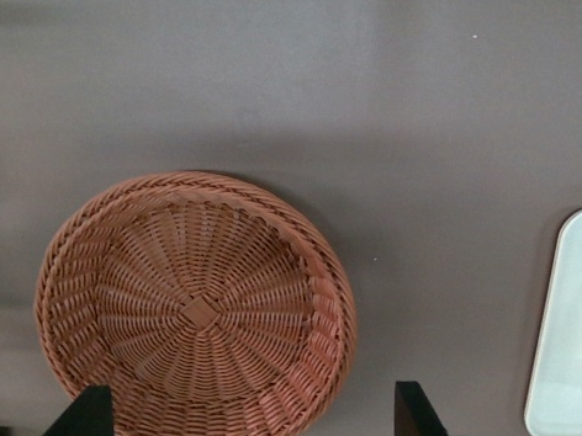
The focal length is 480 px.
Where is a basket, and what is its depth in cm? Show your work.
Pixel: (190, 294)
Endpoints: (75, 214), (319, 414)
Size in the image = √((319 - 75)² + (414 - 214)²) = 315 px
Physical size ≈ 29.3 cm
Distance = focal length · physical size / size in the image = 480 · 29.3 / 315 = 44.6 cm
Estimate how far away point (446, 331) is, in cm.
50.0
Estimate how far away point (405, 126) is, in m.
0.447
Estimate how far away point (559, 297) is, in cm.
48.1
